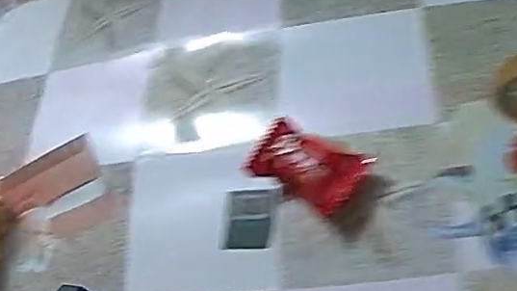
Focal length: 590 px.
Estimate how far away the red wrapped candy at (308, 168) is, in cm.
22.3
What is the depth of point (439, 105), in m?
0.24
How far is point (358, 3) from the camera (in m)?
0.28
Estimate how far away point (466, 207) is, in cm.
21.6
